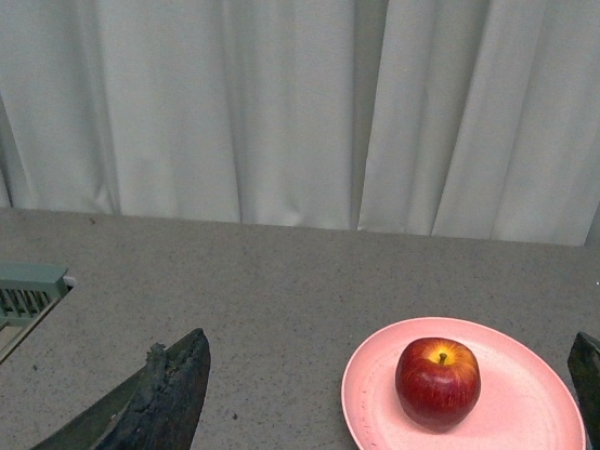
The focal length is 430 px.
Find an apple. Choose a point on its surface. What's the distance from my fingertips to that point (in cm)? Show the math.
Where the fingertips would meet: at (389, 345), depth ≈ 10.2 cm
Apple: at (437, 375), depth ≈ 37.4 cm
Forward = object depth - fingertip depth = 37.4 - 10.2 = 27.2 cm
Right of the fingertips ≈ 6.9 cm
Down from the fingertips ≈ 7.6 cm
Total distance = sqrt(forward^2 + right^2 + down^2) = sqrt(27.2^2 + 6.9^2 + 7.6^2) = 29.1 cm
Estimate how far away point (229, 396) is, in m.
0.429
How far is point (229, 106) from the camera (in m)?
0.634
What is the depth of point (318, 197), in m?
0.702
